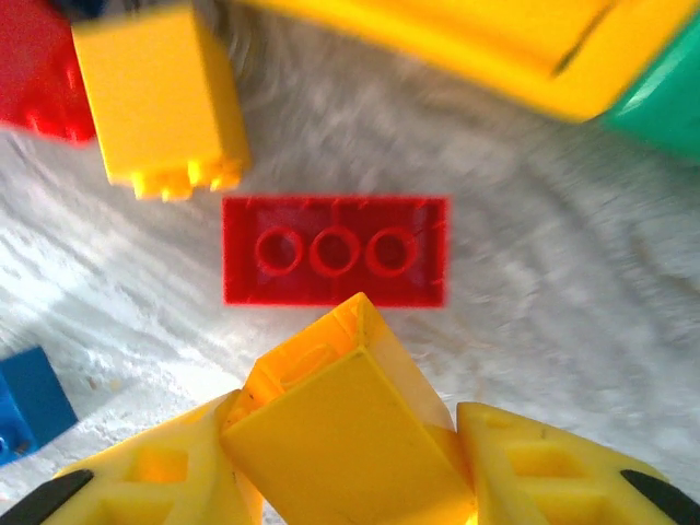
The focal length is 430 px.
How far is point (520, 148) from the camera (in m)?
0.139
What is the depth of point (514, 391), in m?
0.146
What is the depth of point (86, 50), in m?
0.109
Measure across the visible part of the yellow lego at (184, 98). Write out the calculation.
Physical size ≈ 4.1 cm
Opposite edges: (94, 120), (234, 86)
Size in pixels = √((234 − 94)² + (120 − 86)²) = 144 px
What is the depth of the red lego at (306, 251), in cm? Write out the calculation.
Physical size ≈ 6.3 cm
Opposite edges: (223, 251), (446, 251)
Size in pixels = 446 − 223 = 223 px
Depth = focal length × physical size ÷ size in pixels = 430 × 6.3 ÷ 223 = 12.1 cm
